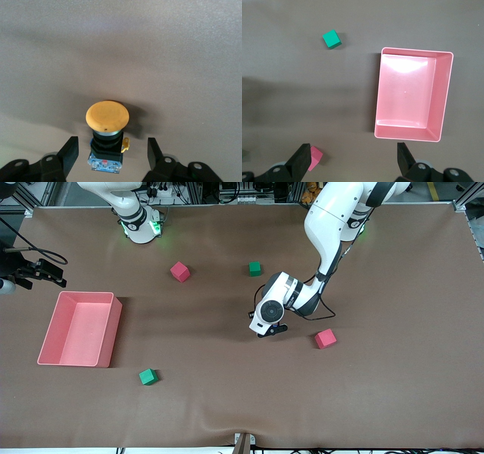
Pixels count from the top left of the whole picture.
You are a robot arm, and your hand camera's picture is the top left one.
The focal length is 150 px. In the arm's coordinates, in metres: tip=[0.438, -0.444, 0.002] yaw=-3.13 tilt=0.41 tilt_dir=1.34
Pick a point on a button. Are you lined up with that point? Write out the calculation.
Button: at (107, 130)
Spot straight below the gripper: (112, 148)
Error right in the image ≈ 0.001 m
Error up in the image ≈ 0.048 m
Image right, in the arm's axes = (cos(yaw), sin(yaw)) = (cos(-3.13), sin(-3.13)) = (-1.000, -0.012)
Image up, in the arm's axes = (-sin(yaw), cos(yaw)) = (0.012, -1.000)
Move = error right × image right + error up × image up = 0.001 × (-1.000, -0.012) + 0.048 × (0.012, -1.000) = (0.000, -0.048) m
Goal = tip + move = (0.438, -0.444) + (0.000, -0.048) = (0.438, -0.492) m
Distance to move = √(0.000² + (-0.048)²) = 0.048 m
Lined up (within 0.02 m)? 0.048 ≥ 0.02, so no
